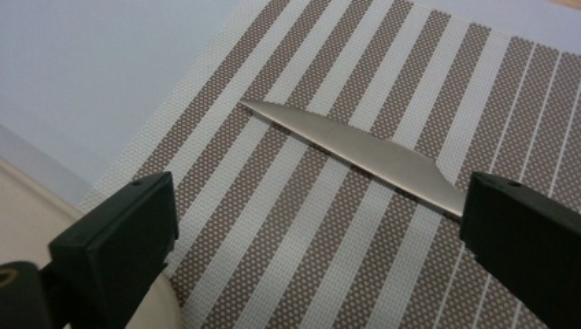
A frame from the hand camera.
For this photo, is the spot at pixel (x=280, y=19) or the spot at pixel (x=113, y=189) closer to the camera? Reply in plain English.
Going with the spot at pixel (x=113, y=189).
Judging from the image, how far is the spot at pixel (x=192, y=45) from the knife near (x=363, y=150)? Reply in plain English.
Roughly 116 millimetres.
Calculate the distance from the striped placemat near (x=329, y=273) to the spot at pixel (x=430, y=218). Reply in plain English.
I get 50 millimetres.
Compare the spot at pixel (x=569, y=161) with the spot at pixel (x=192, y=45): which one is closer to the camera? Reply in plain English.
The spot at pixel (x=569, y=161), by the look of it.
